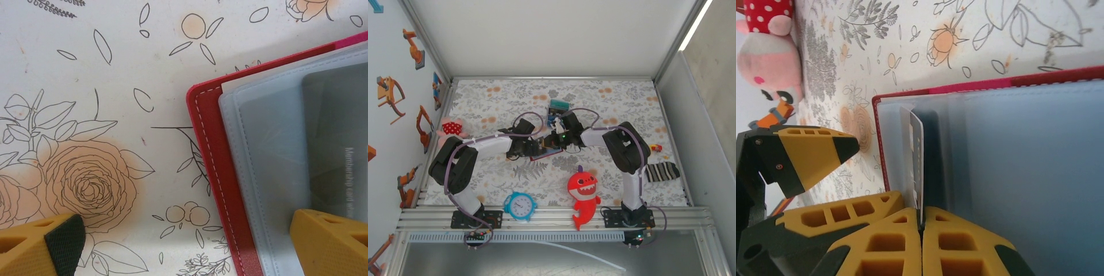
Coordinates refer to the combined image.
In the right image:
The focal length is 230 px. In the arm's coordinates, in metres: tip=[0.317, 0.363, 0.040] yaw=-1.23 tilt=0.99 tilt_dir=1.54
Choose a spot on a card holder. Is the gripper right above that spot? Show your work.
Card holder: at (1006, 184)
Going straight down, the gripper lands at: (960, 206)
Error right in the image ~ 0.023 m
Error up in the image ~ 0.018 m
Image right, in the arm's axes = (cos(yaw), sin(yaw)) = (cos(-1.23), sin(-1.23)) = (0.334, -0.942)
Image up, in the arm's axes = (-sin(yaw), cos(yaw)) = (0.942, 0.334)
Move = error right * image right + error up * image up = 0.023 * (0.334, -0.942) + 0.018 * (0.942, 0.334) = (0.025, -0.016) m
Goal = tip + move = (0.317, 0.363) + (0.025, -0.016) = (0.342, 0.347) m
Distance to move = sqrt(0.025**2 + (-0.016)**2) = 0.030 m
Lined up (within 0.02 m)? 0.030 >= 0.02, so no
